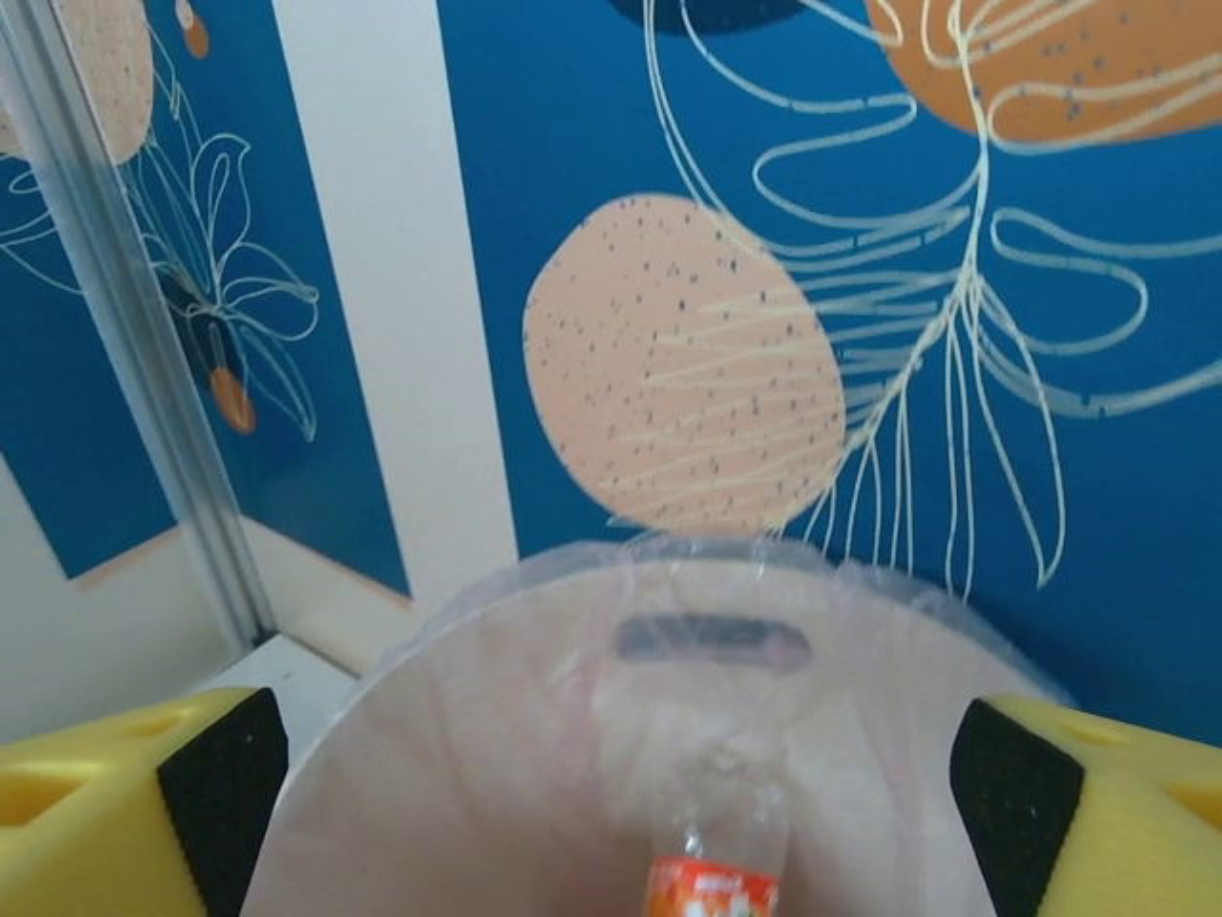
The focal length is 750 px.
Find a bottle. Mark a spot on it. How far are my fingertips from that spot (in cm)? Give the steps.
Where the fingertips would meet: at (618, 727), depth ≈ 9.4 cm
Bottle: at (722, 822), depth ≈ 35.7 cm
Forward = object depth - fingertip depth = 35.7 - 9.4 = 26.3 cm
Right of the fingertips ≈ 5.4 cm
Down from the fingertips ≈ 14.0 cm
Distance = √(forward² + right² + down²) = √(26.3² + 5.4² + 14.0²) = 30.3 cm
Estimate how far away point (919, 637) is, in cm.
28.0
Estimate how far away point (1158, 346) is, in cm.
23.2
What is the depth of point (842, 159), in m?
0.26
